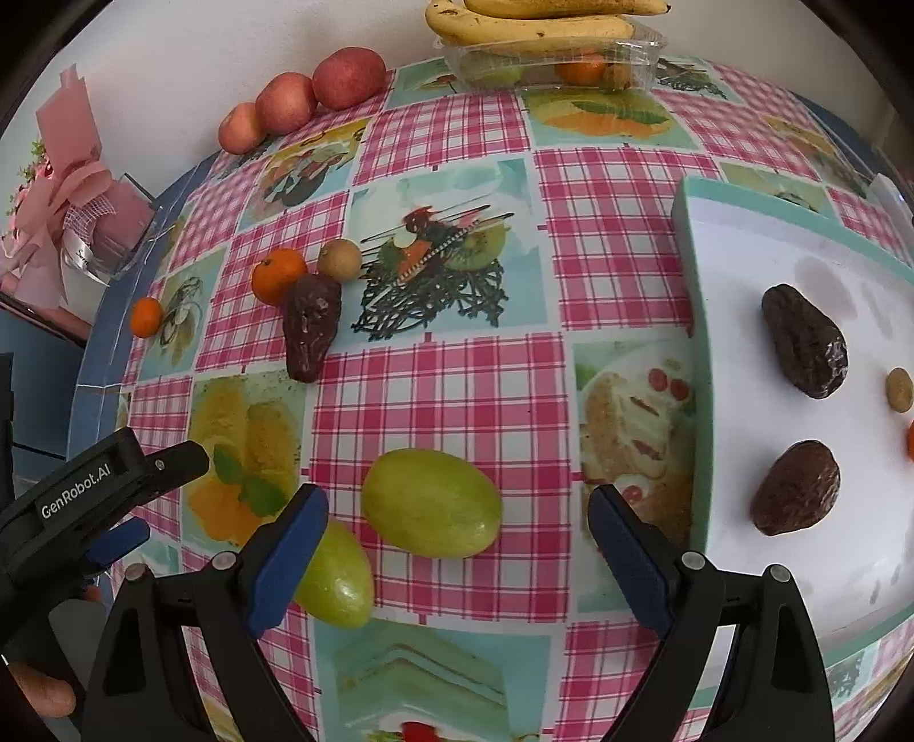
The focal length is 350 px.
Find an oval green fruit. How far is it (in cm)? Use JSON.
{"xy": [429, 503], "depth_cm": 11.0}
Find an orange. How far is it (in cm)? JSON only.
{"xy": [284, 266], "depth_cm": 17.4}
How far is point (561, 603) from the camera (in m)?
0.12
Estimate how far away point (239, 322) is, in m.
0.21
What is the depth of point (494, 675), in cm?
11.5
